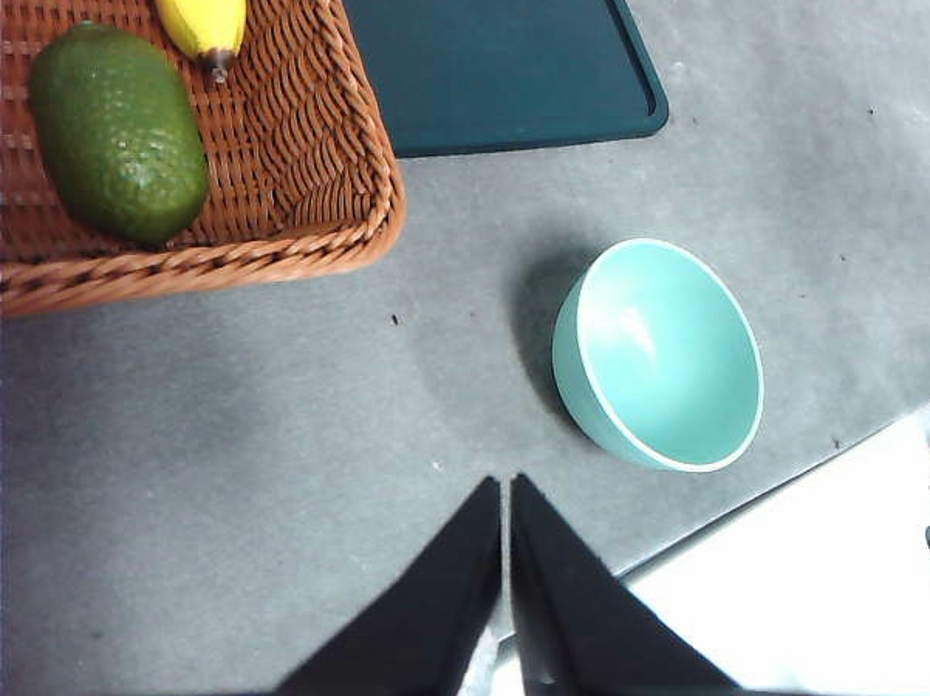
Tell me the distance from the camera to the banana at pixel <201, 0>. The banana at pixel <201, 0> sits about 29 centimetres away.
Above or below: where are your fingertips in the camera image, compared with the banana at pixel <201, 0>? The fingertips appear below the banana at pixel <201, 0> in the camera image.
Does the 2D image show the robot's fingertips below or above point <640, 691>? In the 2D image, the robot's fingertips are above point <640, 691>.
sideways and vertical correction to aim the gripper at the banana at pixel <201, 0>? 13 centimetres left and 10 centimetres up in the end effector's frame.
